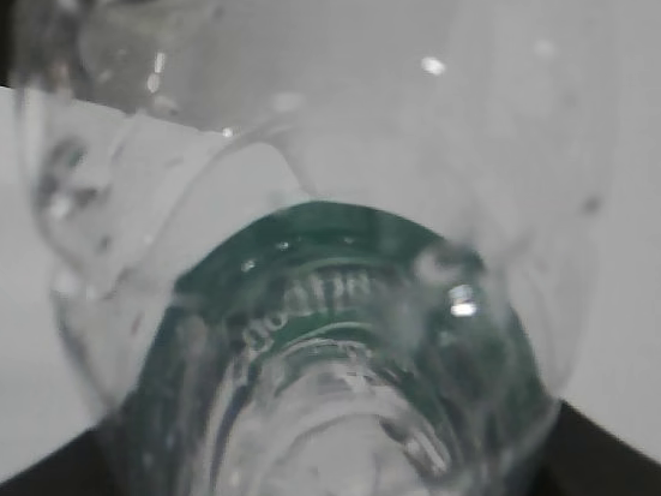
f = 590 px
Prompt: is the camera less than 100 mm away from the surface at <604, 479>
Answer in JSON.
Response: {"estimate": true}

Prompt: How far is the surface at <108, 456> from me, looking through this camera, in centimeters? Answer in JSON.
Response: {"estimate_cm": 7.5}

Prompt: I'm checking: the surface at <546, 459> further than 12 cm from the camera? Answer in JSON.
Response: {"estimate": false}

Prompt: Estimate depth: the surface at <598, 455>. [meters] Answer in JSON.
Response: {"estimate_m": 0.074}

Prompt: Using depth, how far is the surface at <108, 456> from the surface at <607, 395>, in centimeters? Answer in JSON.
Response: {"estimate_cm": 41.2}

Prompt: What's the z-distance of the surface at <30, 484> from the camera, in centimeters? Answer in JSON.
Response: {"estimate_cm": 7.0}

